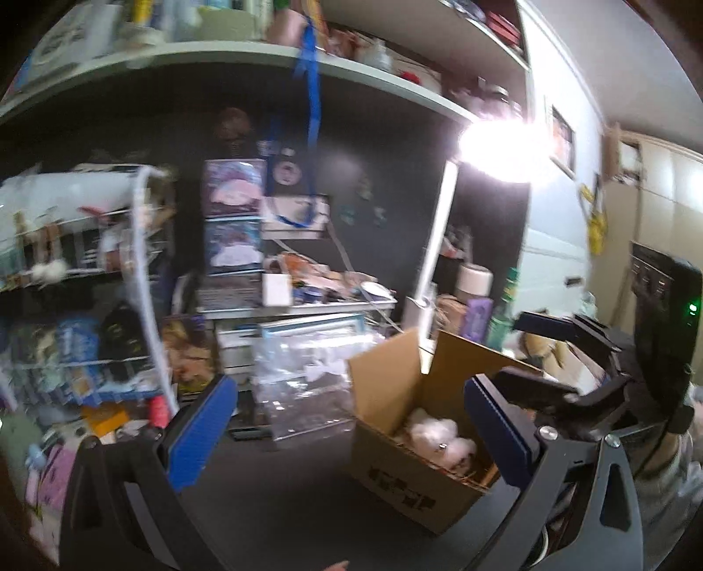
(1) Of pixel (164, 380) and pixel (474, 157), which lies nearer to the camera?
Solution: Pixel (164, 380)
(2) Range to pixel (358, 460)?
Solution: 28.2 cm
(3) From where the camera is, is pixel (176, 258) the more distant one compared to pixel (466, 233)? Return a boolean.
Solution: False
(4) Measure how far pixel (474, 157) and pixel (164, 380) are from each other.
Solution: 60.1 cm
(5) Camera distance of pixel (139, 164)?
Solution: 32.5 cm
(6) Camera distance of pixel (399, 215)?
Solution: 65.5 cm
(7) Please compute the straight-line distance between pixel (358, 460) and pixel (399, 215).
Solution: 56.1 cm
